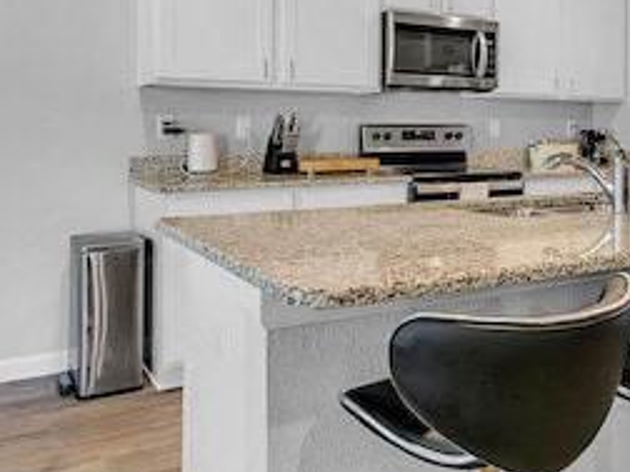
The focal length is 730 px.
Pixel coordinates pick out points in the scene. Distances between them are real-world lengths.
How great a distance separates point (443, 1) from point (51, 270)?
2546mm

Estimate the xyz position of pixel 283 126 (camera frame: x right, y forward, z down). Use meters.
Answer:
(-0.15, 4.13, -0.63)

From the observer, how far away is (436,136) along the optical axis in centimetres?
461

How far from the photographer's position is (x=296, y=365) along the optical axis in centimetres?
152

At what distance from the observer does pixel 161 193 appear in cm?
349

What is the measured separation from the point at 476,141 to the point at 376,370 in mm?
3496

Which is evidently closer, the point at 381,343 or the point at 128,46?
the point at 381,343

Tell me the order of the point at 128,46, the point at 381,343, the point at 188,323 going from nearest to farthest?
1. the point at 381,343
2. the point at 188,323
3. the point at 128,46

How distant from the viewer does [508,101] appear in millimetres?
4883

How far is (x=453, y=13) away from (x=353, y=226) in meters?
2.81

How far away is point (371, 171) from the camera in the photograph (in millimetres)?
4064

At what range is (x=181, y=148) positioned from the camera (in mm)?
4007

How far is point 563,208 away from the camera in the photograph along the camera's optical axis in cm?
218

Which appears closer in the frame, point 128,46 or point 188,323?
point 188,323

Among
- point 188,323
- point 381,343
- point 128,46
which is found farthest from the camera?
point 128,46

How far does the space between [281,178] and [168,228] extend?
1991mm

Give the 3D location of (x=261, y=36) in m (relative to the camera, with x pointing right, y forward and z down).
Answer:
(-0.26, 3.77, -1.04)

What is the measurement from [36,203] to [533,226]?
2.70 meters

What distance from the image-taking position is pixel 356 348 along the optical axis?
157 centimetres

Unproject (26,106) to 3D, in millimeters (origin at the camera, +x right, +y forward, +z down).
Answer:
(-1324, 3716, -644)

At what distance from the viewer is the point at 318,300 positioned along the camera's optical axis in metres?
1.16

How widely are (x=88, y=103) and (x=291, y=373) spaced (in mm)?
2690
